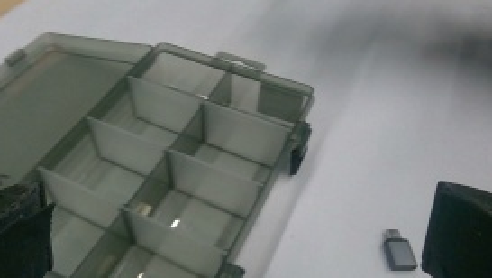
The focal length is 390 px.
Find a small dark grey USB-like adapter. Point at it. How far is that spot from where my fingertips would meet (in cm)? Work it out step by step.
Where the fingertips would meet: at (237, 192), depth ≈ 11.2 cm
Small dark grey USB-like adapter: at (402, 251), depth ≈ 23.3 cm
Forward = object depth − fingertip depth = 23.3 − 11.2 = 12.1 cm
Right of the fingertips ≈ 11.1 cm
Down from the fingertips ≈ 4.3 cm
Total distance = √(forward² + right² + down²) = √(12.1² + 11.1² + 4.3²) = 17.0 cm
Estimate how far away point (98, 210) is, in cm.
23.3
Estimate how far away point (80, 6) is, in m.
0.427
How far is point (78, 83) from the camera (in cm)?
33.7
